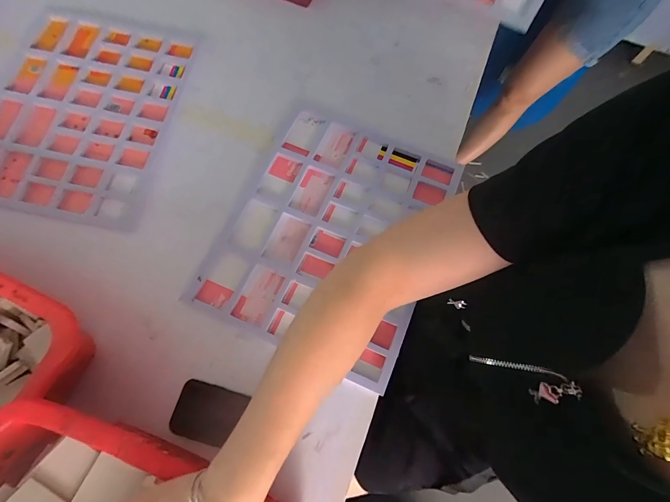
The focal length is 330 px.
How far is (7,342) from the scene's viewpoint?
42.6cm

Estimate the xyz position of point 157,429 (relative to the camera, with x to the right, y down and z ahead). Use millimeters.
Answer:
(-250, 252, 467)

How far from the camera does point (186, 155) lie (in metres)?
0.600

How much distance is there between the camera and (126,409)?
18.79 inches

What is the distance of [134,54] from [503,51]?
772 millimetres

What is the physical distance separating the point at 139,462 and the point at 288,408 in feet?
0.523

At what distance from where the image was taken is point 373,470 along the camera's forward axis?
0.529 metres

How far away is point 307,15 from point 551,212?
72.3 centimetres

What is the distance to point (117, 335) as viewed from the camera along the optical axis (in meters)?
0.522

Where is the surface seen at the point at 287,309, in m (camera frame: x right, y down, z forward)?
(-0.076, 0.093, 0.527)

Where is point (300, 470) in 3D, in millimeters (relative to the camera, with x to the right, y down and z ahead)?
(-48, 309, 466)

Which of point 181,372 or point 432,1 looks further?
point 432,1

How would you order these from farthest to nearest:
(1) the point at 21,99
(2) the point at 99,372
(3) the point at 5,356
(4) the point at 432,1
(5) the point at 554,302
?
(4) the point at 432,1
(1) the point at 21,99
(2) the point at 99,372
(3) the point at 5,356
(5) the point at 554,302

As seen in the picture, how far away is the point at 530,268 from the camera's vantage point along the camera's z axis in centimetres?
32.6

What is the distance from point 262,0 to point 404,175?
1.803ft

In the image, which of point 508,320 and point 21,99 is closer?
point 508,320

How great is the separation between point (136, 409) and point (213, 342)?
0.448ft

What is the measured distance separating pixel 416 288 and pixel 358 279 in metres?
0.049

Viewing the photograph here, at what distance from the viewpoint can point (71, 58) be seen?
65.1 cm

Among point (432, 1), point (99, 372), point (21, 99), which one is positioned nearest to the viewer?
point (99, 372)

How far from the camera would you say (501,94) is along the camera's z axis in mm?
1112

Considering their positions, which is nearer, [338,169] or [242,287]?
[242,287]

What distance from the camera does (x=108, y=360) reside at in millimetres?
510
